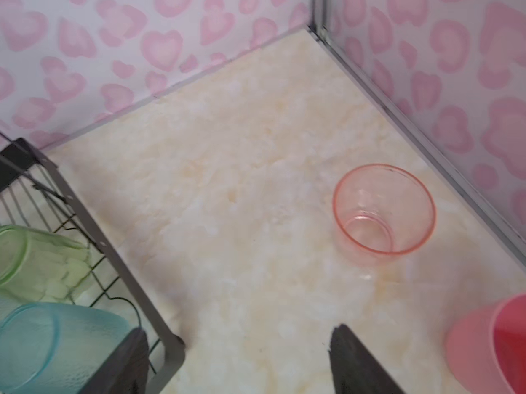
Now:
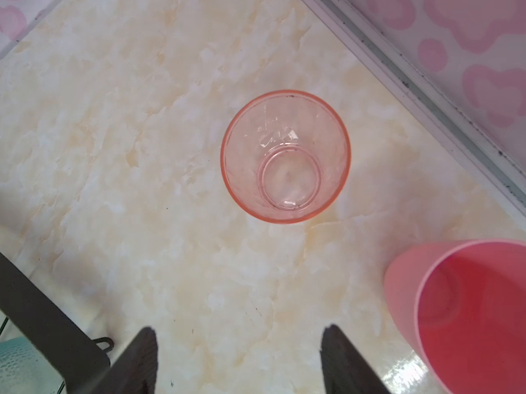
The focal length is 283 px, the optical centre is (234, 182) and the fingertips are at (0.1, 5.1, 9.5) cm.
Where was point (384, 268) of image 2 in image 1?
[445, 333]
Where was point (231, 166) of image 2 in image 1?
[335, 209]
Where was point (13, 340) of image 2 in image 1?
[113, 313]
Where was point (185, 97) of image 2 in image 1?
[283, 161]
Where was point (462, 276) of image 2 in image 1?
[518, 353]
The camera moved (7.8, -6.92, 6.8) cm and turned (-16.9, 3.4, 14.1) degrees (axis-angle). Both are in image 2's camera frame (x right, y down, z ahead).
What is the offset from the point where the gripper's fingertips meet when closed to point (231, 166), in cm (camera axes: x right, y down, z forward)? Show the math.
Same point in image 1: (335, 209)
Lens distortion: small
Corrected for the turn = (335, 209) rotated by (16.9, -3.4, -14.1) degrees = (312, 102)
Parallax in x = 312 − 231 = 81 px
Pixels from centre = 312 − 234 = 78 px
Depth = (focal length × move right − pixels from centre × move ahead) / parallax = (283 × 7.8 − 78 × 6.8) / 81 = (2207.4 − 530.4) / 81 = 1677 / 81 = 20.7 cm
Right of the camera = (x − centre x) × depth / focal length = (231 − 234) × 20.7 / 283 = -0.2 cm
Down from the camera = (y − centre y) × depth / focal length = (166 − 182) × 20.7 / 283 = -1.2 cm
Offset = (right, down, depth) − fingertips = (-0.2, -1.2, 20.7) − (0.1, 5.1, 9.5) = (-0.3, -6.3, 11.2) cm
Between the fingers? no
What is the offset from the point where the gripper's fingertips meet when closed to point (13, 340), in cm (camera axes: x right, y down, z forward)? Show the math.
Same point in image 1: (113, 313)
Lens distortion: small
Corrected for the turn = (113, 313) rotated by (16.9, -3.4, -14.1) degrees = (129, 249)
Parallax in x = 129 − 13 = 116 px
Pixels from centre = 129 − 234 = -105 px
Depth = (focal length × move right − pixels from centre × move ahead) / parallax = (283 × 7.8 − (-105) × 6.8) / 116 = (2207.4 − (-714)) / 116 = 2921.4 / 116 = 25.2 cm
Right of the camera ≈ -19.8 cm
Down from the camera ≈ 13.2 cm
Offset = (right, down, depth) − fingertips = (-19.8, 13.2, 25.2) − (0.1, 5.1, 9.5) = (-19.9, 8.1, 15.7) cm
Between the fingers? no
